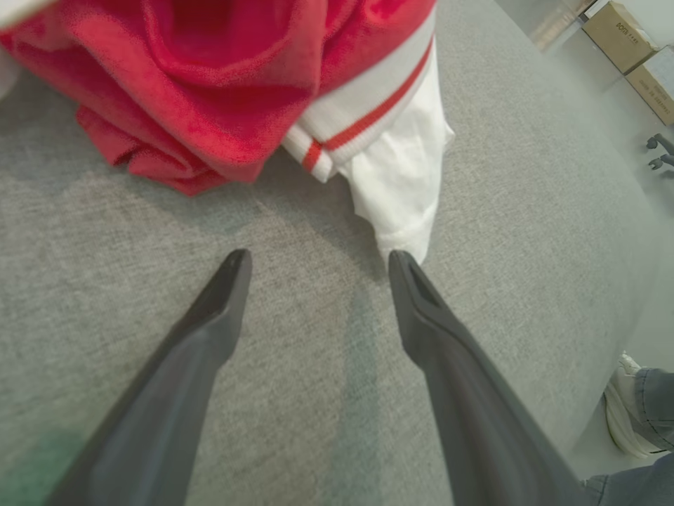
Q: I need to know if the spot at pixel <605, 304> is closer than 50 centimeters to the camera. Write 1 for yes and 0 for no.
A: 1
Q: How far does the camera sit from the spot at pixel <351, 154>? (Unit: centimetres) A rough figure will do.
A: 9 centimeters.
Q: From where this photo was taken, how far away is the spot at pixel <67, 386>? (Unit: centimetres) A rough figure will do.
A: 7 centimeters.
